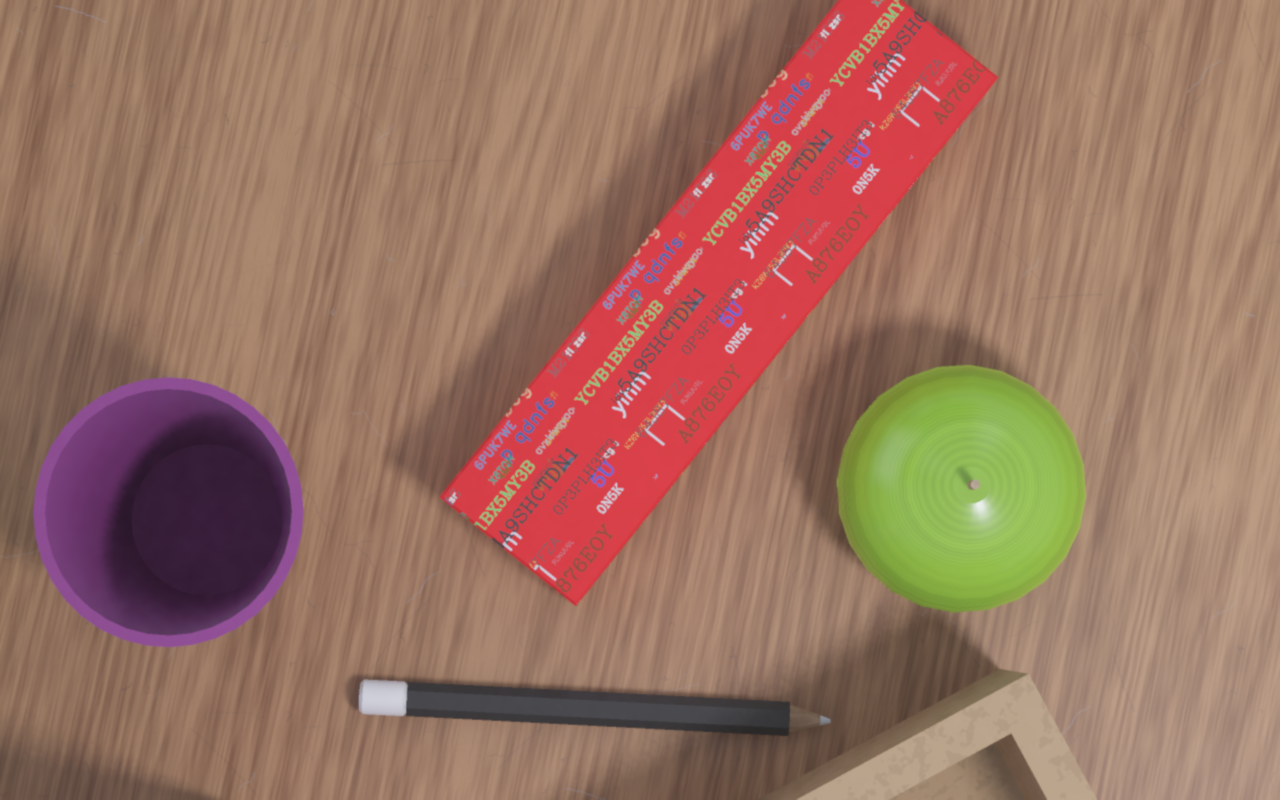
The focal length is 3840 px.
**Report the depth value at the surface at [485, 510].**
approximately 105.3 cm

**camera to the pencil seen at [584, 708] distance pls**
approximately 107.6 cm

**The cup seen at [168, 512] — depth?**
approximately 108.3 cm

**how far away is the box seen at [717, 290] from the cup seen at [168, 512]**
approximately 16.8 cm

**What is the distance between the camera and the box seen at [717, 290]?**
approximately 105.7 cm

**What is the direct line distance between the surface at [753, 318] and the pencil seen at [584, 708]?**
approximately 12.0 cm

